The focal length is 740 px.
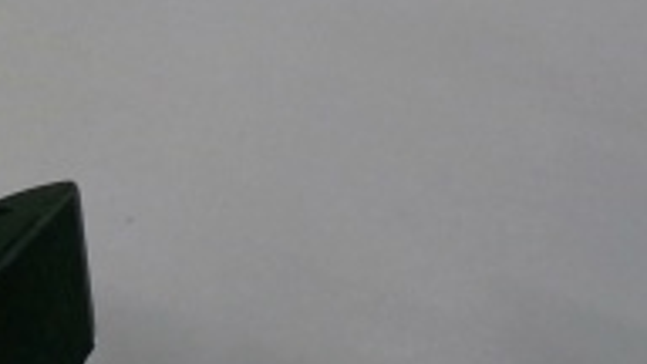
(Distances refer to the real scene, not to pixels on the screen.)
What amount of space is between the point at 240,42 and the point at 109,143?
51mm

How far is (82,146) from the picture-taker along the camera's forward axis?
0.558 ft

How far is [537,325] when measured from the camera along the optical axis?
0.486 ft

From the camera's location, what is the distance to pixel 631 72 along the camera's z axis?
0.21 meters

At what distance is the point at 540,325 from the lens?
148mm

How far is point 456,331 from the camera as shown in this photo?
0.14 metres

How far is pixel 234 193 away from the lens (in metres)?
0.16

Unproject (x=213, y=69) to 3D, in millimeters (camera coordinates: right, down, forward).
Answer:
(-29, -30, 194)

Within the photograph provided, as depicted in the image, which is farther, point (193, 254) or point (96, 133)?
point (96, 133)

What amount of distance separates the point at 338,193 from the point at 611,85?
0.09 metres

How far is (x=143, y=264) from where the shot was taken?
0.15m

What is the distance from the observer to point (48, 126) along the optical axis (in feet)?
0.57

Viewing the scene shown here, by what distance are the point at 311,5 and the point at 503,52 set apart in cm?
5.9

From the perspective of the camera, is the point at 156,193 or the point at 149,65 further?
the point at 149,65

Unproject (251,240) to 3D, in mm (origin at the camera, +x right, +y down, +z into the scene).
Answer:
(-15, 12, 156)

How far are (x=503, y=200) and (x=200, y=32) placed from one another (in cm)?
9.6

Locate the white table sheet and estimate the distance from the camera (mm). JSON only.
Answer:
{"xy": [422, 58], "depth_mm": 206}

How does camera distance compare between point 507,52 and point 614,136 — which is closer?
point 614,136
